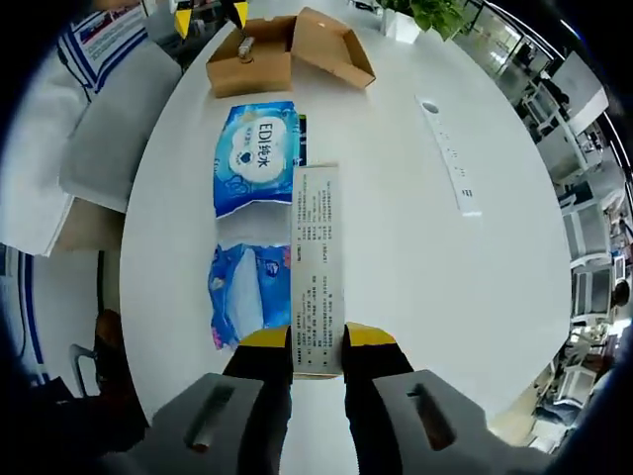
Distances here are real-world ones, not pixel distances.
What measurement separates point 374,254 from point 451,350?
0.637 ft

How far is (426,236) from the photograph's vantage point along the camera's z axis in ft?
0.878

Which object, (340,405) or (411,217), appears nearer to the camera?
(340,405)

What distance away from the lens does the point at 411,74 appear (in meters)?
0.386

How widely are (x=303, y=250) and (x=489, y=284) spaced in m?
0.335

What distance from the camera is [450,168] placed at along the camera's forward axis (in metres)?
0.305

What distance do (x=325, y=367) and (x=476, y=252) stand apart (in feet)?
1.013

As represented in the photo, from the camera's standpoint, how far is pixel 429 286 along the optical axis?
0.249 meters

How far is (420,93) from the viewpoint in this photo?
0.361m

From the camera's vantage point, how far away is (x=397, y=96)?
1.139 ft

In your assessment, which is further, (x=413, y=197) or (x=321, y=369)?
(x=413, y=197)

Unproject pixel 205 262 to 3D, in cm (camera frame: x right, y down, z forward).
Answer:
(-14.7, 3.7, 24.2)

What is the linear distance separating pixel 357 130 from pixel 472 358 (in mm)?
423

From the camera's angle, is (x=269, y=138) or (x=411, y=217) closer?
(x=269, y=138)

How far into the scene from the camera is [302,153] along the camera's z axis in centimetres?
28.4

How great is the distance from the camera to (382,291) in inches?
9.65

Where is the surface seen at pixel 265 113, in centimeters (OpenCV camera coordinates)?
(-7.8, -18.0, 26.6)
